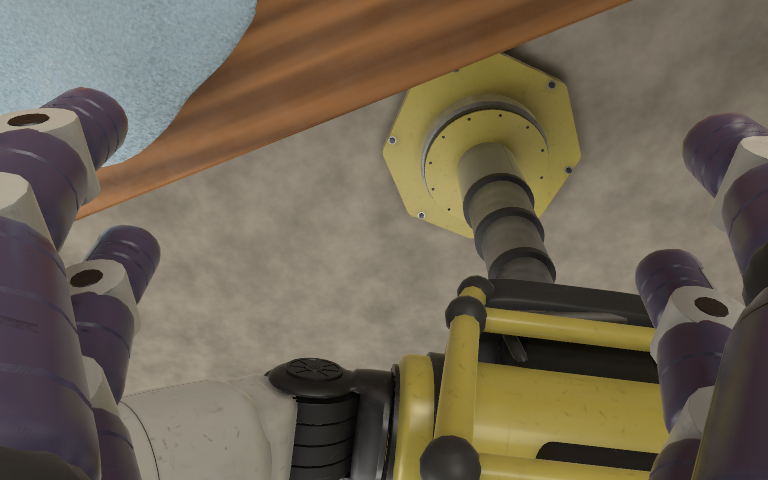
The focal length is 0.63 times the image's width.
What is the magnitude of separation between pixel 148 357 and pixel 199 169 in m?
1.630

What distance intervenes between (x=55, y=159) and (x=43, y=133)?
1.3cm

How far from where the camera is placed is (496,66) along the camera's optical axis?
1.362m

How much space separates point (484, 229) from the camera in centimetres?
107.3

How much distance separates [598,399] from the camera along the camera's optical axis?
0.567 meters

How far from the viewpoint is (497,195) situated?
43.98 inches

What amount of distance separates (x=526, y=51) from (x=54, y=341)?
1.484 m

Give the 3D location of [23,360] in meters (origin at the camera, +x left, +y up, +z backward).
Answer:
(0.051, -0.017, -0.069)

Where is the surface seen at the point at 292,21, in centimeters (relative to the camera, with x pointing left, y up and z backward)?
(11.9, 28.3, -63.9)

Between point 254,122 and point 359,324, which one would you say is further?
point 359,324

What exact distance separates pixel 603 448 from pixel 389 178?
3.858 feet

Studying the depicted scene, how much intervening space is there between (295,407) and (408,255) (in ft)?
4.092

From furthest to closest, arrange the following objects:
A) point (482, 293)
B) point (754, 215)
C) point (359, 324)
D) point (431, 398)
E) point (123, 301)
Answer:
point (359, 324)
point (482, 293)
point (431, 398)
point (123, 301)
point (754, 215)

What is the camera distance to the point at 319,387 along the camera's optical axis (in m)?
0.560

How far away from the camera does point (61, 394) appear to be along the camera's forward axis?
0.227 feet

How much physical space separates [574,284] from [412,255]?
0.606 meters

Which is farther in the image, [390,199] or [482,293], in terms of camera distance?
[390,199]

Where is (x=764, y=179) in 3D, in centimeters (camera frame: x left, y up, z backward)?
(-10.2, 1.6, -13.2)

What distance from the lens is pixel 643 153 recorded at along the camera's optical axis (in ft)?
5.009

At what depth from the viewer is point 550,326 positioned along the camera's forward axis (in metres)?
0.622

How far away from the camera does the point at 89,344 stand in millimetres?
152

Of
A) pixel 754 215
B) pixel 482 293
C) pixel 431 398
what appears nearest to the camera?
pixel 754 215

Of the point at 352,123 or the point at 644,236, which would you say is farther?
the point at 644,236
